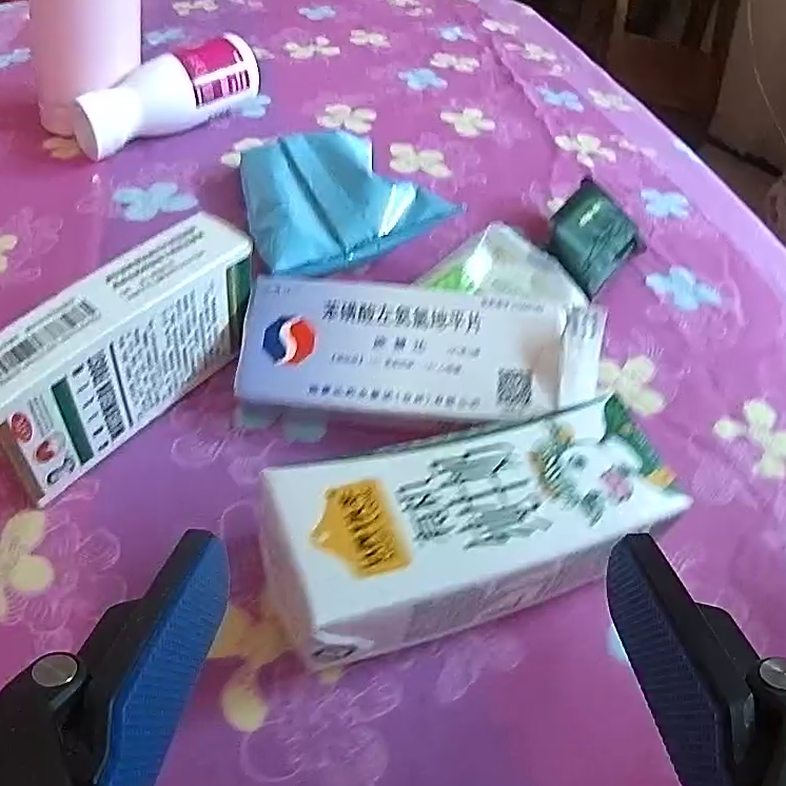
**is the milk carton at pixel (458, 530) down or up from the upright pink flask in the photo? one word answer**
down

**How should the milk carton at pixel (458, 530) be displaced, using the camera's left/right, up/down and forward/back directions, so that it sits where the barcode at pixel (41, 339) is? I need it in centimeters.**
left by 12.0 / up by 5.1 / forward by 0.2

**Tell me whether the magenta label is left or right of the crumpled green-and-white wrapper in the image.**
left

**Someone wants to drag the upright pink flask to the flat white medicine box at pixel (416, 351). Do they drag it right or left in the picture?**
right

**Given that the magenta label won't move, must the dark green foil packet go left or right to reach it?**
left

